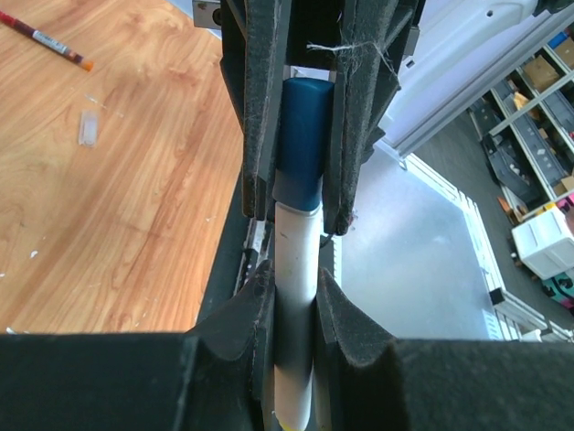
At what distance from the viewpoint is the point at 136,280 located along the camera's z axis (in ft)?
1.104

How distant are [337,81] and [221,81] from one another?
54.6cm

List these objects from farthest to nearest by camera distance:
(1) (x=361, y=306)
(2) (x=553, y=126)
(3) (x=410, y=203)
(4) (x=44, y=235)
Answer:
(2) (x=553, y=126) → (3) (x=410, y=203) → (1) (x=361, y=306) → (4) (x=44, y=235)

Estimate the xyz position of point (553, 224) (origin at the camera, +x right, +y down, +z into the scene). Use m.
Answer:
(2.348, 0.080, 3.383)

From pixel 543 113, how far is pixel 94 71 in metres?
5.313

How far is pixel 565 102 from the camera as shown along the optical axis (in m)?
4.343

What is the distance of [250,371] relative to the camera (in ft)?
0.203

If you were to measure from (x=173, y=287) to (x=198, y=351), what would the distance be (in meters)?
0.332

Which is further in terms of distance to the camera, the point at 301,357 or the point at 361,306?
the point at 361,306

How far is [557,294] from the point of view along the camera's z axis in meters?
3.541

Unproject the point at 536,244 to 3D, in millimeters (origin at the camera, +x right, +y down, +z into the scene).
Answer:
(2193, 257, 3386)

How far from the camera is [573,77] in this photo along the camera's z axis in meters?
4.223

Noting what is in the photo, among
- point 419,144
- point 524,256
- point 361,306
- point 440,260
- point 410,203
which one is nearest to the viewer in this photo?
point 361,306

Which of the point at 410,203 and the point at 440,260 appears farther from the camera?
the point at 410,203

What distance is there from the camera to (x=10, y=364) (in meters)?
0.033

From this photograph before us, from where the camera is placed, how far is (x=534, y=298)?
3211 mm

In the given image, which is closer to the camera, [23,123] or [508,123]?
[23,123]

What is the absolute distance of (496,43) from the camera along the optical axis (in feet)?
2.144

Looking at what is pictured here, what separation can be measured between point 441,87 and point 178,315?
634mm

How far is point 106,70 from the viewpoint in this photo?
1.487ft

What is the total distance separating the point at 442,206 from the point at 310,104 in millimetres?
832

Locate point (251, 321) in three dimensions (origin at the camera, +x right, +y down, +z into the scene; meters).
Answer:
(-0.008, 0.023, 0.087)
